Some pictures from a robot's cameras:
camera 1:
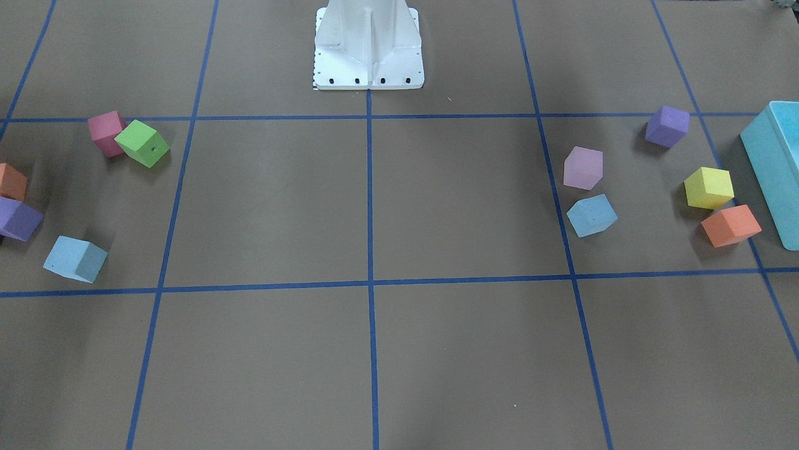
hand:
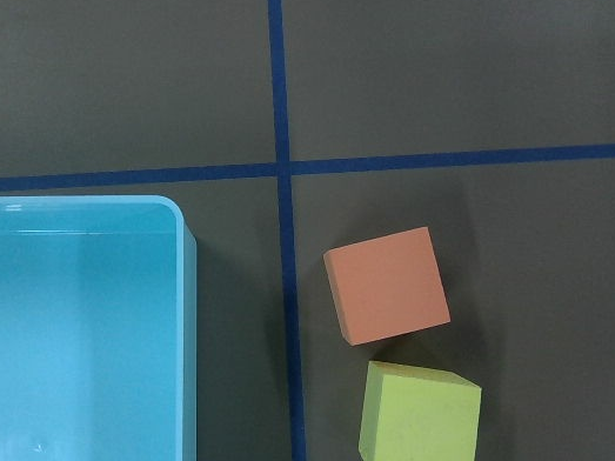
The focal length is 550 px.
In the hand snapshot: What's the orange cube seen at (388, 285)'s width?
66 mm
